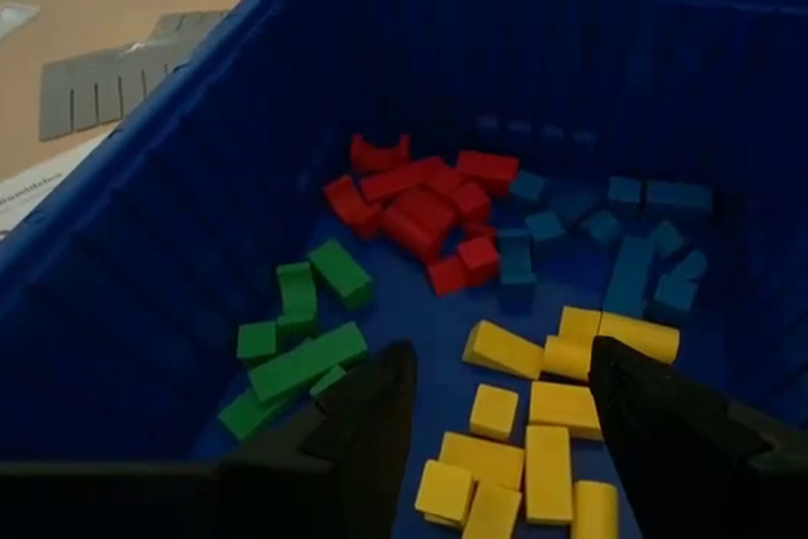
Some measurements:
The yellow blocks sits ten inches from the gripper's fingertips.
